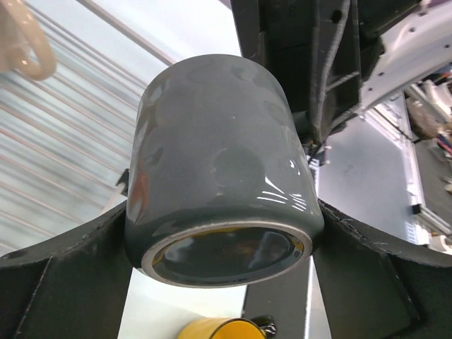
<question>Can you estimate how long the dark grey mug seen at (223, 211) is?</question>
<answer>Approx. 11 centimeters.</answer>
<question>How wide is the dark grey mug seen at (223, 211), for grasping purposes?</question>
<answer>Approx. 7 centimeters.</answer>
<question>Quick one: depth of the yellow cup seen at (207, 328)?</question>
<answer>Approx. 29 centimeters.</answer>
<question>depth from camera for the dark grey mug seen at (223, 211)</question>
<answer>Approx. 9 centimeters.</answer>
